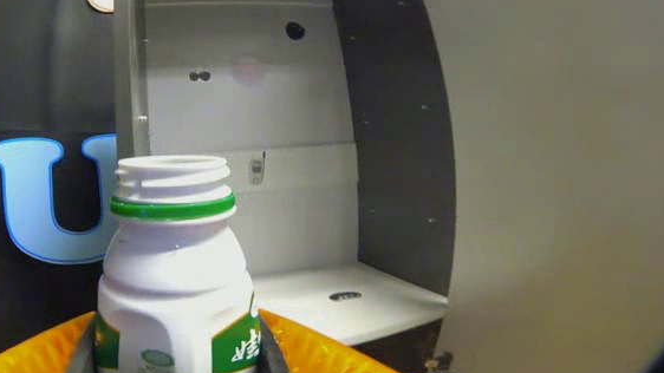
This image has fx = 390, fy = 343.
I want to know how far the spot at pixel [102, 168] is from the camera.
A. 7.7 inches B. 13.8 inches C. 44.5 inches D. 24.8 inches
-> D.
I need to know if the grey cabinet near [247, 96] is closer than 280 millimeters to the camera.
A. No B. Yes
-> A.
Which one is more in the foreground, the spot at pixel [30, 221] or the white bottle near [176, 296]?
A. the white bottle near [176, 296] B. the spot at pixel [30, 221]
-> A.
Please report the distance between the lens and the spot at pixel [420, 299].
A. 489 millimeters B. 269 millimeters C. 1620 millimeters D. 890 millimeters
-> A.
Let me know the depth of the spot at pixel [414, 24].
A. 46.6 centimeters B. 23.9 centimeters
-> A.
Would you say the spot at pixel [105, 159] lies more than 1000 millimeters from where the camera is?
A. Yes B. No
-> B.
